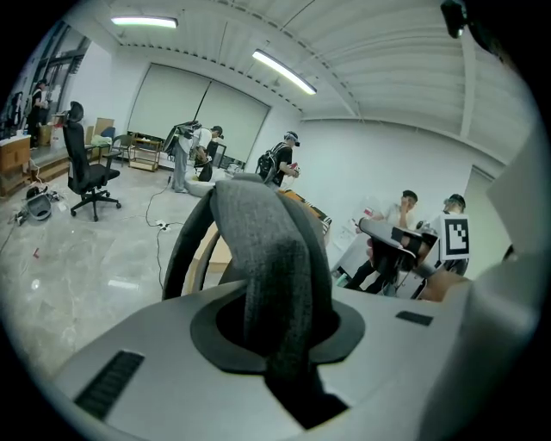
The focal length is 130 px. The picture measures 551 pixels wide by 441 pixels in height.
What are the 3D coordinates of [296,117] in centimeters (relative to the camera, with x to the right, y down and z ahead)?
(63.9, -295.1, 320.8)

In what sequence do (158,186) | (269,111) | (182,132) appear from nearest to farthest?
(182,132)
(158,186)
(269,111)

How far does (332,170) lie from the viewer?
239.2cm

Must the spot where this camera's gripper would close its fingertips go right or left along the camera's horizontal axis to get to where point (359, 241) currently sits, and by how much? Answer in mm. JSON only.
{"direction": "right", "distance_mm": 1263}

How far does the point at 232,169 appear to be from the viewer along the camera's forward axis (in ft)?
11.032

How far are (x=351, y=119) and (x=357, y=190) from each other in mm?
1608

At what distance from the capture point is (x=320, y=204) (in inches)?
99.72

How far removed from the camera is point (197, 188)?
2.078 meters

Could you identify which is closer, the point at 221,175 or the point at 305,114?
the point at 221,175

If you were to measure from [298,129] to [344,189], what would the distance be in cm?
249.9

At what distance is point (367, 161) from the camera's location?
1857 millimetres

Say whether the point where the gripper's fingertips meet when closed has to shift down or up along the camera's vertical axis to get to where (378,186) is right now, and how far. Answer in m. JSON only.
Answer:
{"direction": "up", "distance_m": 0.559}

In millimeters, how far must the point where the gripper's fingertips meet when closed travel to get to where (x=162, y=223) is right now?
1723

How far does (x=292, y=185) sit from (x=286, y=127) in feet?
5.816

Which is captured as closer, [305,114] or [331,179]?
[331,179]

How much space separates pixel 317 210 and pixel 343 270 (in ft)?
3.977

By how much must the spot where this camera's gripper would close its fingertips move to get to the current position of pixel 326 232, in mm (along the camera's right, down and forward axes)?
(943, 198, 2162)

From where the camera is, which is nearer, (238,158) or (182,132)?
(182,132)

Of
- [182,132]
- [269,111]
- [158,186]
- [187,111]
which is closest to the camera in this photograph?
[182,132]

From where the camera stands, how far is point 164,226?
122.5 cm

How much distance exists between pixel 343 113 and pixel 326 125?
531 mm

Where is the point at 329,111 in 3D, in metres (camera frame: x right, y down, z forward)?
(1.290, -2.532, 2.422)

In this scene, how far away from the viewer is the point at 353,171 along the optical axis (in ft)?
6.743

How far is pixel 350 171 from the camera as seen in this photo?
2.093 m

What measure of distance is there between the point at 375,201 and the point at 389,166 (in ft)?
2.265

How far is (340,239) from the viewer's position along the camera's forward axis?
5.883 feet

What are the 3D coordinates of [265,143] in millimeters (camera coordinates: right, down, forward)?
(-255, -2102, 3333)
